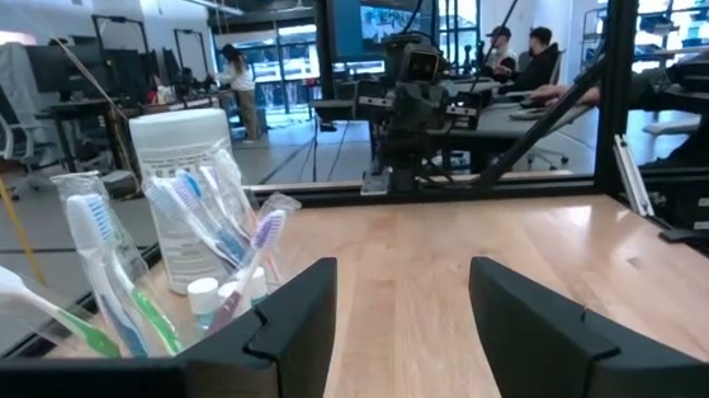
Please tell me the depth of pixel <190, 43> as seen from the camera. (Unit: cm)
519 cm
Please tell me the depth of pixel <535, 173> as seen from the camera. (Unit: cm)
81 cm
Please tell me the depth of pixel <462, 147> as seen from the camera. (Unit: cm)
109 cm
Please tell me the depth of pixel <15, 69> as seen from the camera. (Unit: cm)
415 cm
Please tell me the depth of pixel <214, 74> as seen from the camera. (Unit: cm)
531 cm
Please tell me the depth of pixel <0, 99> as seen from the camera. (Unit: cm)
433 cm
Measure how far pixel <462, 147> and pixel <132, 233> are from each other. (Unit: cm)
287 cm
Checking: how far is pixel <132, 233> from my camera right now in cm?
314 cm
